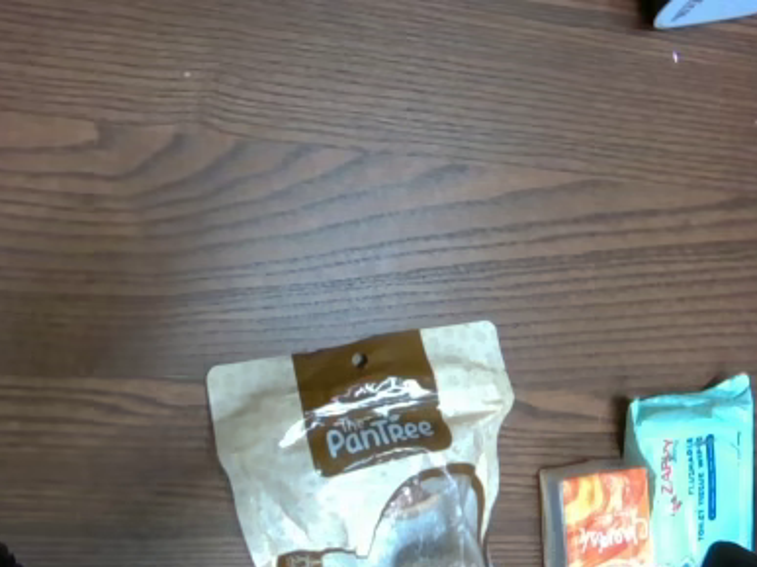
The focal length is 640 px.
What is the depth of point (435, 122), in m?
0.334
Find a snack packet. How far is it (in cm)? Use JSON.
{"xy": [355, 423], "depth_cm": 31.0}
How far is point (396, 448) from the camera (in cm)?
30.8
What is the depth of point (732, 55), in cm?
36.7
